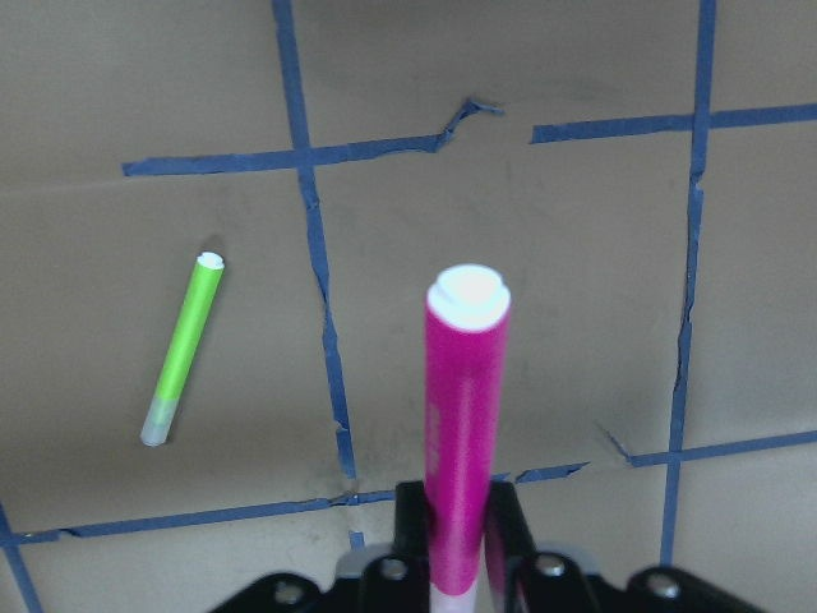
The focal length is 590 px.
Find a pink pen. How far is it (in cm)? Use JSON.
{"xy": [469, 296], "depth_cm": 10.4}
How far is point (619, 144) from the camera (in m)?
0.357
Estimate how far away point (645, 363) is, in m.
0.408
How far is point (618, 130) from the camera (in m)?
0.354
